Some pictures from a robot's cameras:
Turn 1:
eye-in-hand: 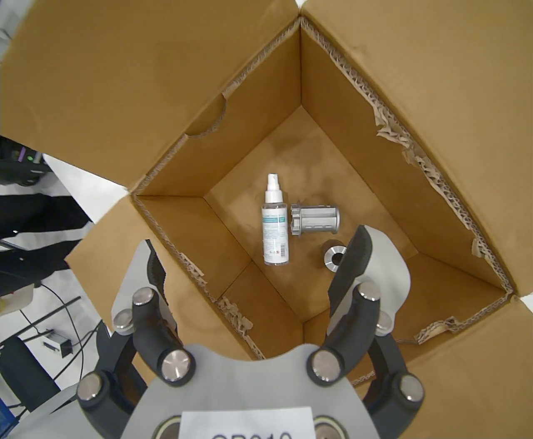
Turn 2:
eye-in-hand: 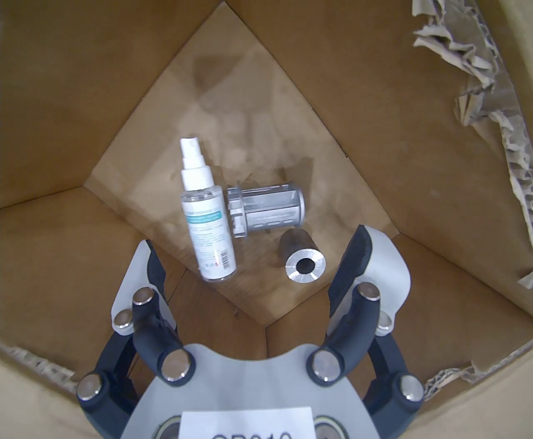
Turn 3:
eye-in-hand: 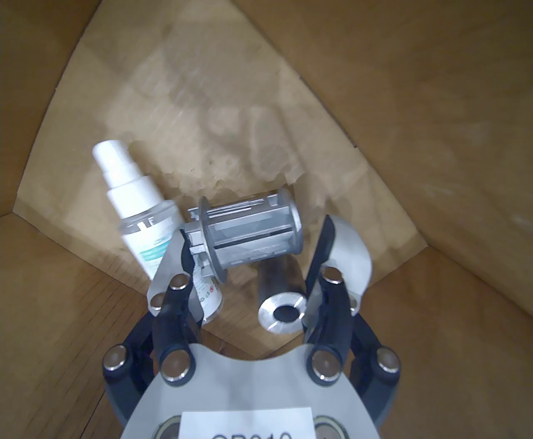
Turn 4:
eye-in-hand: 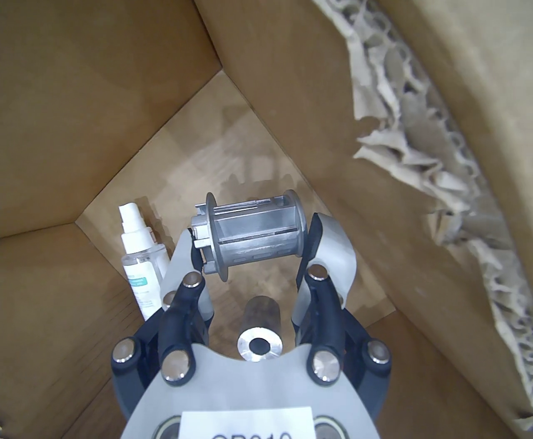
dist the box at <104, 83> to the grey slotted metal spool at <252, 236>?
Around 0.121 m.
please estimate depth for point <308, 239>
Around 0.108 m.
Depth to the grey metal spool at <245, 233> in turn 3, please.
Around 0.107 m.
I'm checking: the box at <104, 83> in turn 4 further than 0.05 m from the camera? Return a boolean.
True
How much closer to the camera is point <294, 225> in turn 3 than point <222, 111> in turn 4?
0.076 m.
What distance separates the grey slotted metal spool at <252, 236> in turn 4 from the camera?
Around 0.110 m.
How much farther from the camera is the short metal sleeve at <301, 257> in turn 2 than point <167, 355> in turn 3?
0.118 m.
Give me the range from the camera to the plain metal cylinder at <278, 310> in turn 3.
Around 0.121 m.
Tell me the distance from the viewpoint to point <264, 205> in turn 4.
Around 0.116 m.
